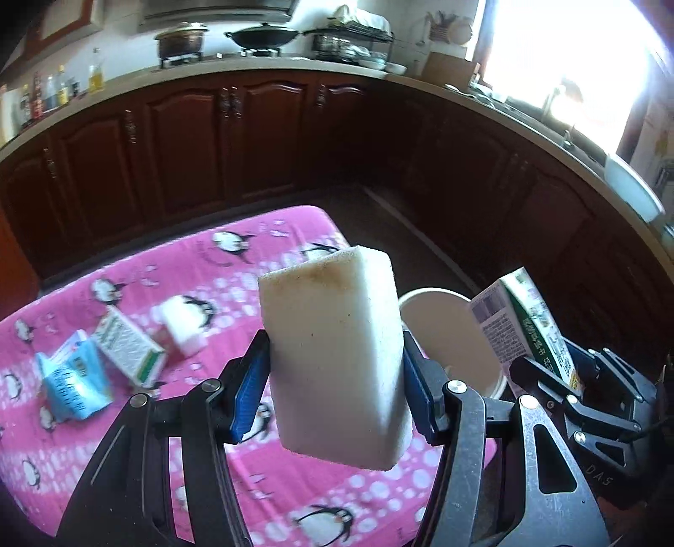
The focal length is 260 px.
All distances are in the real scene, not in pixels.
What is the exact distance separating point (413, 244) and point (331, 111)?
0.81m

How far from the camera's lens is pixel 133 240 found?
3.139 ft

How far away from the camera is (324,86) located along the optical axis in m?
0.98

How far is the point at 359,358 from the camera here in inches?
3.37

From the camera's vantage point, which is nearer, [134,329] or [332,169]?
[134,329]

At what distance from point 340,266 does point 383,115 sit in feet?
4.68

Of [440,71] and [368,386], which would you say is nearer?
[368,386]

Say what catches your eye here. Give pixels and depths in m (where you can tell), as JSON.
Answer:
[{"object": "blue packet", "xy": [70, 383]}, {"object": "green-and-white box", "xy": [128, 344], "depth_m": 0.215}, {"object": "small white block", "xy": [183, 326], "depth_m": 0.240}, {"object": "white sponge block", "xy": [335, 357], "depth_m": 0.090}, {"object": "brown cabinets", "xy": [190, 139], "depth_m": 0.836}]

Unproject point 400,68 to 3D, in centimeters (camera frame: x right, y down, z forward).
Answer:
(42.1, -131.1, 121.4)

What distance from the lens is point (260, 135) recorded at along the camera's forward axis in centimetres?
101.3

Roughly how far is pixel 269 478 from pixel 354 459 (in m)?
0.17

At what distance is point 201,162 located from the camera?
3.089ft

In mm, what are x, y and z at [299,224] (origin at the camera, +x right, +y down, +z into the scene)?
(-50, -76, 378)

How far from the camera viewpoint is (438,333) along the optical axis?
1.853ft

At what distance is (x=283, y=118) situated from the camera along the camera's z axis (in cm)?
100.4

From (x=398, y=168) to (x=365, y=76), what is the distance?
0.54 m

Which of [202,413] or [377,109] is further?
[377,109]

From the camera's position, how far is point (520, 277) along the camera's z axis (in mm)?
125
